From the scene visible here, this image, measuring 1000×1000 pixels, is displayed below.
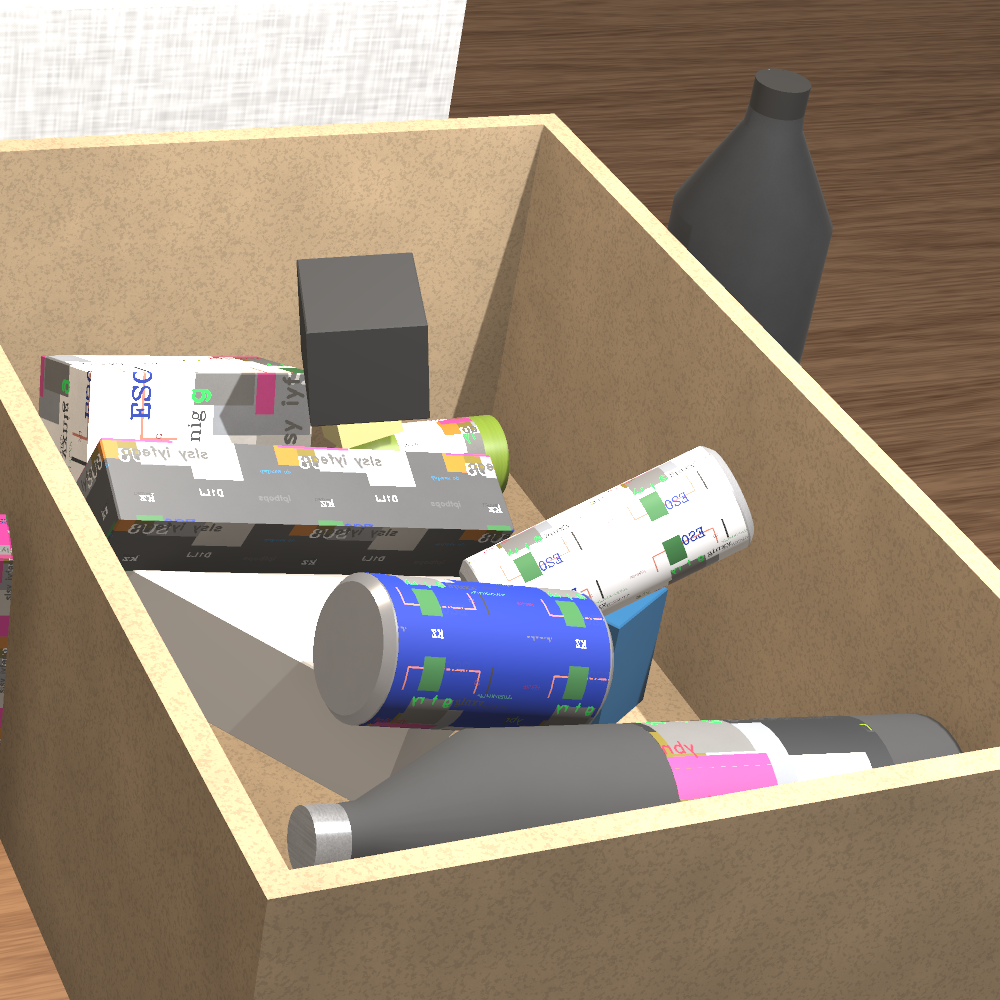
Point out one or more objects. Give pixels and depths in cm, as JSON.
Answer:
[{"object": "box", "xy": [292, 508], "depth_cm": 125.2}]

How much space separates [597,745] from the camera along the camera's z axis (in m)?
1.147

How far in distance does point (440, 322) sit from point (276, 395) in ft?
0.743

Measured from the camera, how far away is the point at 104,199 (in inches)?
57.52

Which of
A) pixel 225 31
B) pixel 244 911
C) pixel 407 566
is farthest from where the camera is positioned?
pixel 225 31

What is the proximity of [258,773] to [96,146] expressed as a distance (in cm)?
34.8

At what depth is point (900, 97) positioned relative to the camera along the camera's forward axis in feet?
14.587

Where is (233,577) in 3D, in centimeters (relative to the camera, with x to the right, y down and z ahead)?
(-12.5, 3.6, 126.5)

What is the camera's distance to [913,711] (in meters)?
1.273

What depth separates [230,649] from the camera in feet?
4.054

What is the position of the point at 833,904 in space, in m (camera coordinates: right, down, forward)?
(0.135, 0.164, 1.096)

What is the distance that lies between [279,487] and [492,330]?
391 mm

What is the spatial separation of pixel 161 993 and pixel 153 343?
0.528 metres

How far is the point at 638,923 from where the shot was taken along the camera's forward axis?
41.40 inches

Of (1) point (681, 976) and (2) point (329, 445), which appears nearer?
(1) point (681, 976)

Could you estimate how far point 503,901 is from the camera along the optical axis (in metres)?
1.012

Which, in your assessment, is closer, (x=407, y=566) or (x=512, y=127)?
(x=407, y=566)

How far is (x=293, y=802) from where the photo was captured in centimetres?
134.9
